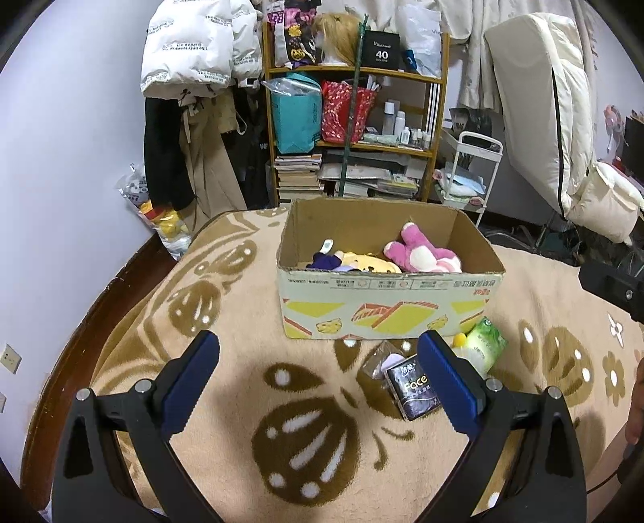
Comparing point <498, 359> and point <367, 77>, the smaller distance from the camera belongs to point <498, 359>.
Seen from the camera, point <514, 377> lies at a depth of 22.7 centimeters.
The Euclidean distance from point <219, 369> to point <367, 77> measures 98.0 centimeters.
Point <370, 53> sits 65.4 centimeters from the camera.
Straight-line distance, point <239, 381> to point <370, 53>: 102.4 centimeters.
